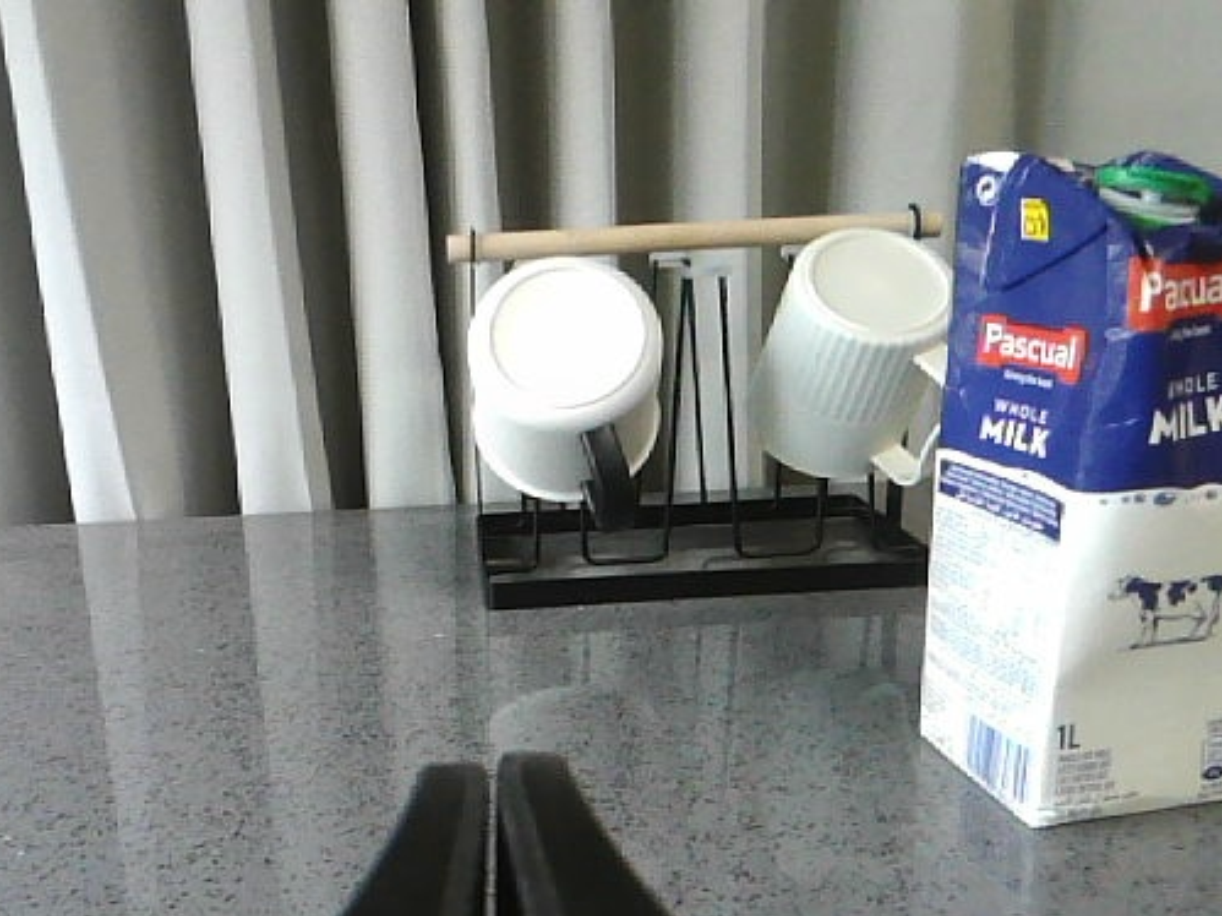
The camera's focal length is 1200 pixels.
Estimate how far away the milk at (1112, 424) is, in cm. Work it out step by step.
True span ≈ 19.6 cm
Endpoints: (1079, 818), (1135, 154)
Apparent span = √((1135 − 1079)² + (818 − 154)²) = 666 px
Depth = focal length × true span / apparent span = 1200 × 19.6 / 666 = 35.3 cm
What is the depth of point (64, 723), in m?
0.485
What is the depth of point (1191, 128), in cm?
72.4
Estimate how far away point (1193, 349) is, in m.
0.331
